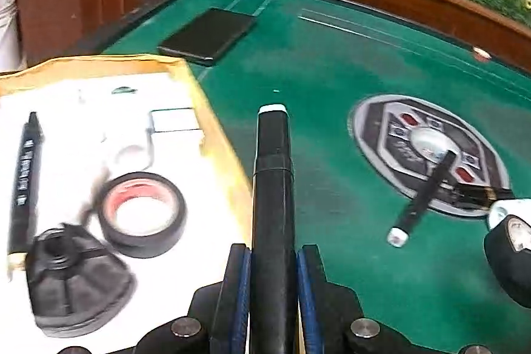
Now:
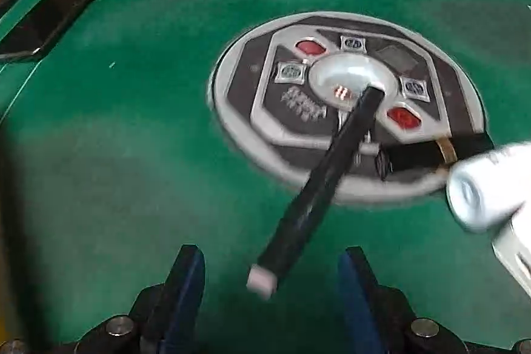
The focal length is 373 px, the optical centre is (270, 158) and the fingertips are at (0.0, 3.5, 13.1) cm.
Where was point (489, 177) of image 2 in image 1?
[515, 209]
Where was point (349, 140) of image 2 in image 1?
[437, 175]
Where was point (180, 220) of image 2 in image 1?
[341, 198]
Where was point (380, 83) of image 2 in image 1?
[453, 150]
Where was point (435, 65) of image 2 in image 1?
[483, 149]
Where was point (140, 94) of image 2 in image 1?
[302, 117]
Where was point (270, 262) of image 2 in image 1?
[401, 228]
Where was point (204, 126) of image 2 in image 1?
[349, 148]
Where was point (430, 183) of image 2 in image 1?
[478, 212]
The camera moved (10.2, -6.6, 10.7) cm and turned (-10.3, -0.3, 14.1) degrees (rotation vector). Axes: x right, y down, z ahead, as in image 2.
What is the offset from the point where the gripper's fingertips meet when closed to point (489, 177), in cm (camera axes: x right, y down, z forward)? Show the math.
Same point in image 1: (515, 209)
Lens distortion: large, but it mostly cancels out here
With the camera's turn undone = (515, 209) rotated by (10.3, 0.3, -14.1) degrees = (516, 80)
Disparity in y = 80 - 177 = -97 px
Pixels from centre = 80 - 158 = -78 px
Depth = (focal length * move down - pixels from centre * move ahead) / disparity = (373 * (-6.6) - (-78) * 10.7) / (-97) = (-2461.8 - (-834.6)) / (-97) = -1627.2 / (-97) = 16.8 cm
Right of the camera: about 11.3 cm
Down from the camera: about 0.9 cm
From the fingertips = (right, down, depth) - fingertips = (11.3, 0.9, 16.8) - (0.0, 3.5, 13.1) = (11.3, -2.6, 3.7) cm
Would closing now pinch that exact spot? no
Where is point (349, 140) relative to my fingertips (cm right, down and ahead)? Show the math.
Same point in image 1: (437, 175)
Lens distortion: too large to triangulate
Estimated depth: about 20.1 cm
Right of the camera = (x - centre x) * depth / focal length = (349 - 270) * 20.1 / 373 = 4.3 cm
Down from the camera = (y - centre y) * depth / focal length = (140 - 158) * 20.1 / 373 = -1.0 cm
From the fingertips = (right, down, depth) - fingertips = (4.3, -1.0, 20.1) - (0.0, 3.5, 13.1) = (4.3, -4.5, 7.0) cm
Would closing now pinch that exact spot? no
